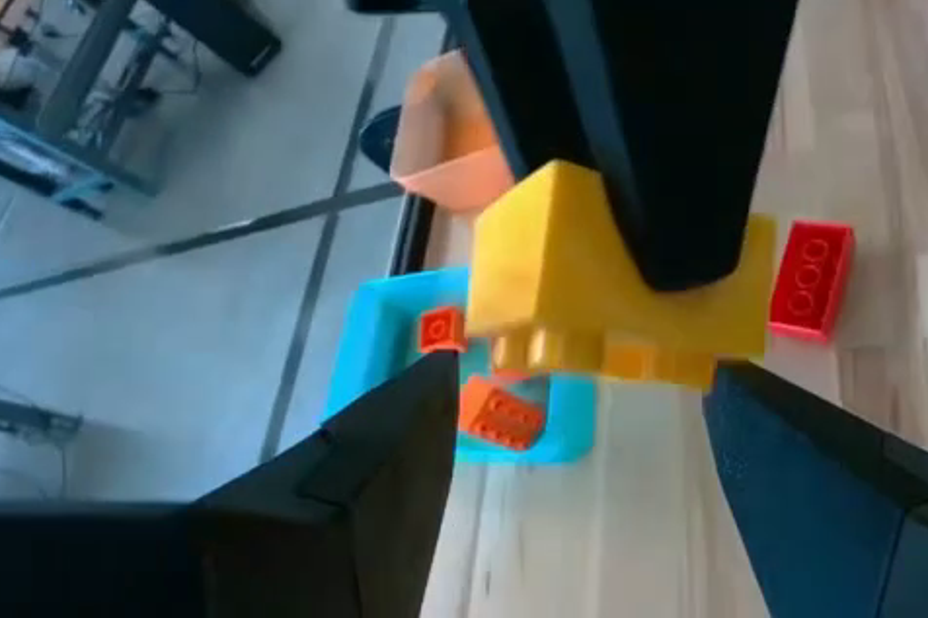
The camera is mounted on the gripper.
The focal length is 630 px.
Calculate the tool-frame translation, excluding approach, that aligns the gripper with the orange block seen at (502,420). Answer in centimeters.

left by 3.1; down by 16.0

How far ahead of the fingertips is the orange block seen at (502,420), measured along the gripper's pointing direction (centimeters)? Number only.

23.5

